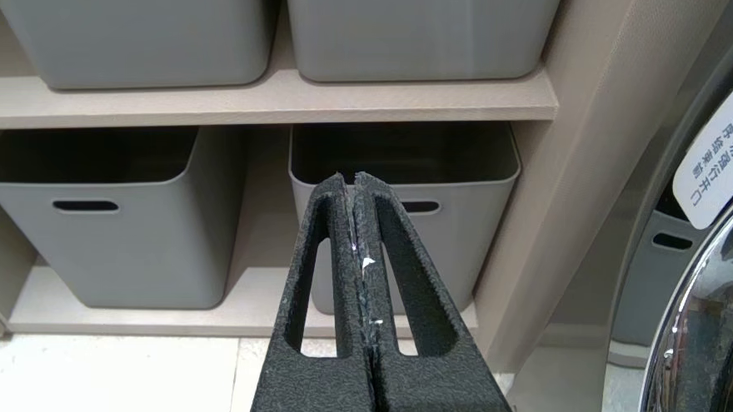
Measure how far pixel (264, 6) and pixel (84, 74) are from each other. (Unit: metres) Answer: About 0.185 m.
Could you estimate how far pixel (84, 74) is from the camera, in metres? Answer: 0.486 m.
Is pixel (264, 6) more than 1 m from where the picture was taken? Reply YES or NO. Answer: NO
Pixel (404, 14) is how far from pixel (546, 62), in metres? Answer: It's about 0.155 m.
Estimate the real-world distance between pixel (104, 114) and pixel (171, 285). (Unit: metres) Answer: Around 0.316 m.
